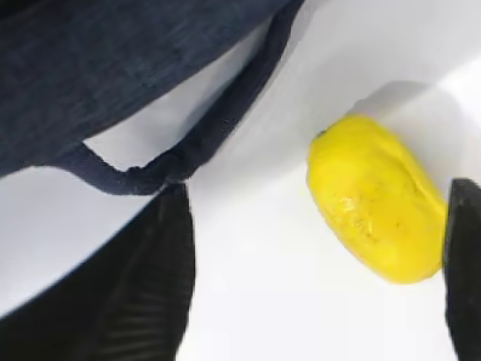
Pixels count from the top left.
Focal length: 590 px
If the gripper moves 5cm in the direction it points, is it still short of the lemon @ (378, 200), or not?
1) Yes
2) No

1) Yes

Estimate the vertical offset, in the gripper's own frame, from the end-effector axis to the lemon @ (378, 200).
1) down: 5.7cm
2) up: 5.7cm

1) down: 5.7cm

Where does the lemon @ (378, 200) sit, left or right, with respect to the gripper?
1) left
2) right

2) right

